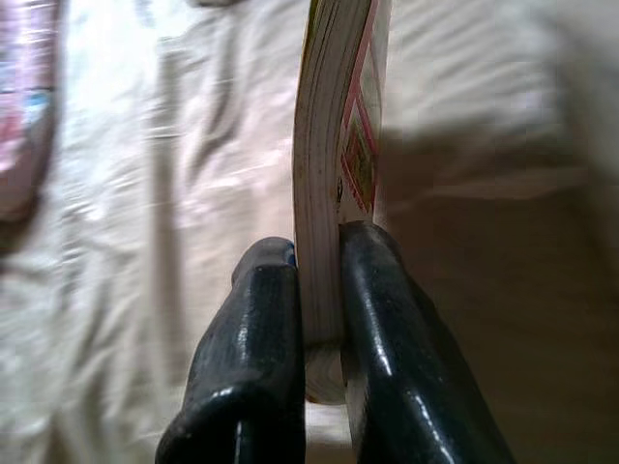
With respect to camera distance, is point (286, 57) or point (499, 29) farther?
point (286, 57)

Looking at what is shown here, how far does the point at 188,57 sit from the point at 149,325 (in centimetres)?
30.5

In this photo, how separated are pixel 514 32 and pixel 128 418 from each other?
1.388 ft

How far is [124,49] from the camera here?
0.554 meters

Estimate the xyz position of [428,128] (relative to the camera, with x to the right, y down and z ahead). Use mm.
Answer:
(77, -63, 240)

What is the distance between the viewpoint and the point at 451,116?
0.765ft

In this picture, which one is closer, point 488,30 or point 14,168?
point 488,30

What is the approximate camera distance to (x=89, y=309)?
429 mm

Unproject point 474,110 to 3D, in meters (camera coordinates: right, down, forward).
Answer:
(0.099, -0.070, 0.225)

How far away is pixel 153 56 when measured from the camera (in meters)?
0.498

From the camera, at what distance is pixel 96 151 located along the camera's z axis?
1.739 feet

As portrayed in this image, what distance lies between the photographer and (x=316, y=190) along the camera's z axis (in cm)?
7.7

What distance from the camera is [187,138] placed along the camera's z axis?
0.409 metres

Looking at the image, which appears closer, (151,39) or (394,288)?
(394,288)

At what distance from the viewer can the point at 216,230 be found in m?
0.347

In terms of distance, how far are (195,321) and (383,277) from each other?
0.289 m

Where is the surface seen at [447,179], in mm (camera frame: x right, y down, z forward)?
(83, -29, 225)

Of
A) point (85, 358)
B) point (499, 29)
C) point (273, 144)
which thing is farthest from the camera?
point (85, 358)

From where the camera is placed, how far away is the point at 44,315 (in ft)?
1.646

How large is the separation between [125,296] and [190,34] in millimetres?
314

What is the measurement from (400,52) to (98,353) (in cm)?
40.3

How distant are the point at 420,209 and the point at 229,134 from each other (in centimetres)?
21.8

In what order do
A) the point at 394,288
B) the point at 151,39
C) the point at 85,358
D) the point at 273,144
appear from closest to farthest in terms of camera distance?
the point at 394,288, the point at 273,144, the point at 85,358, the point at 151,39
